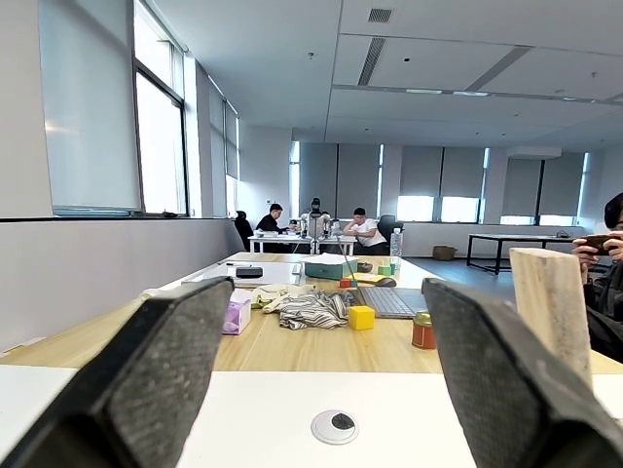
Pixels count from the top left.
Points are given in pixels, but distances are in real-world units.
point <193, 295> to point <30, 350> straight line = 643 millimetres
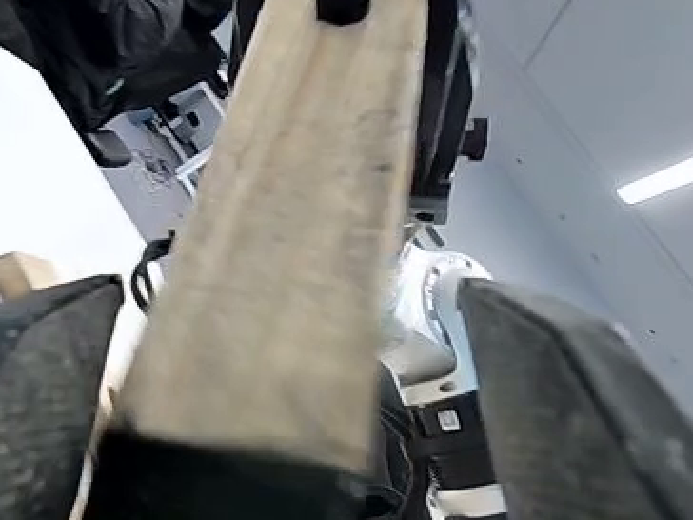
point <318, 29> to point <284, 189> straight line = 47 millimetres
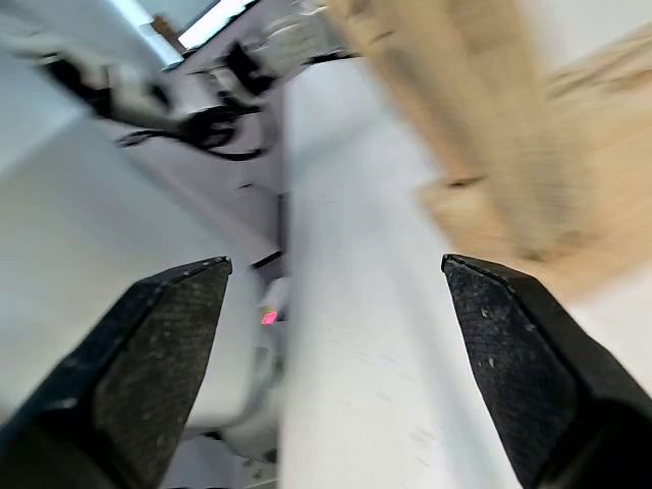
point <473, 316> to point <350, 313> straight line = 188 millimetres
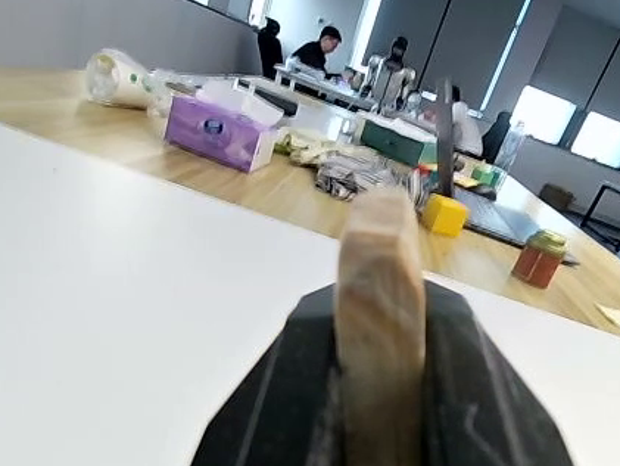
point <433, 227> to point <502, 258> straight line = 106 millimetres
